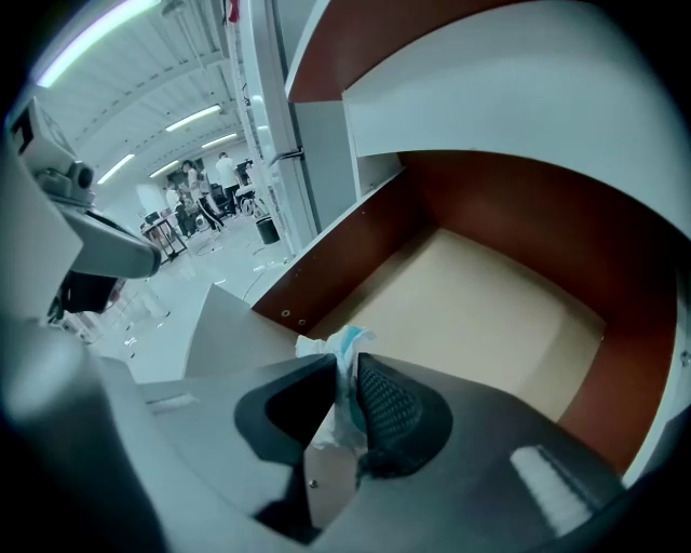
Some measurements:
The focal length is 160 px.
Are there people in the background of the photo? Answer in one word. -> Yes
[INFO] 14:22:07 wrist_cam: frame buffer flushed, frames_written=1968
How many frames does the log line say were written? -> The log line says 1968 frames were written.
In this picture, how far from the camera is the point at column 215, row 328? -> Depth: 4.8 inches.
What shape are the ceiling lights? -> The ceiling lights are long and narrow, like straight bars.
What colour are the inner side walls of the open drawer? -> The inner side walls are reddish brown.
